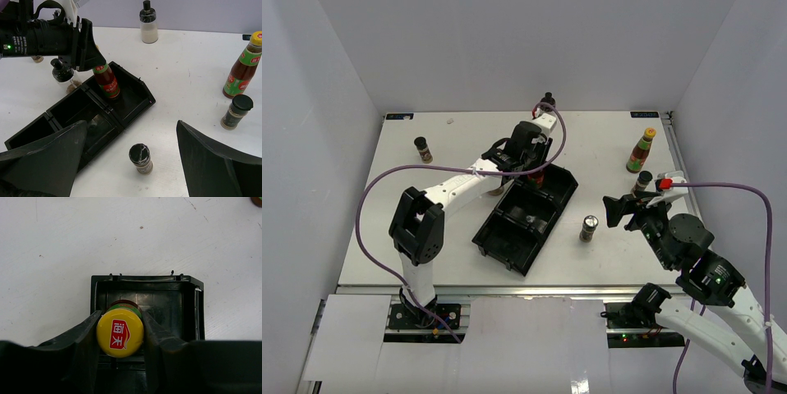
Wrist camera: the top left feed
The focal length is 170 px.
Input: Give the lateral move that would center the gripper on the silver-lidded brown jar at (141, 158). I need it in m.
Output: 0.012 m right.
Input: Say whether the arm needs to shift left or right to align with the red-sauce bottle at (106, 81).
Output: Left.
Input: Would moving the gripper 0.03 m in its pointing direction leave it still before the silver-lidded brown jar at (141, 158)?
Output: Yep.
